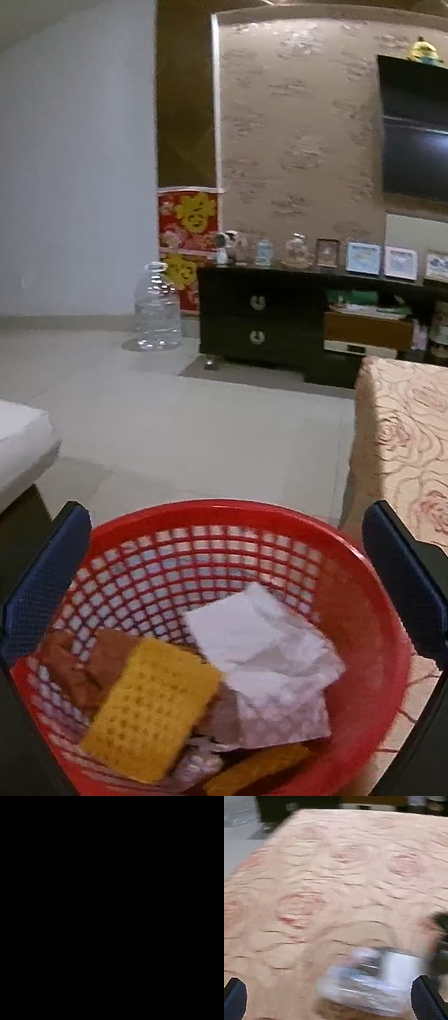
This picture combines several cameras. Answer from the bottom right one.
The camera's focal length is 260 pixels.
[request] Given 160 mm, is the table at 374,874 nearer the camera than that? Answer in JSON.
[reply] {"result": false}
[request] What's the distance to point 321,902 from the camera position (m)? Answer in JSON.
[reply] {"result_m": 0.328}
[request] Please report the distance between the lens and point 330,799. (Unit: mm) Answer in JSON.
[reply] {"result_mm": 1342}
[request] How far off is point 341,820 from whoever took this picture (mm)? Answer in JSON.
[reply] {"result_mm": 545}
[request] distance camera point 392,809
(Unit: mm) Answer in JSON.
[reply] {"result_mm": 1315}
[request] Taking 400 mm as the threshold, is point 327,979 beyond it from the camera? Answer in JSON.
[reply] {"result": false}
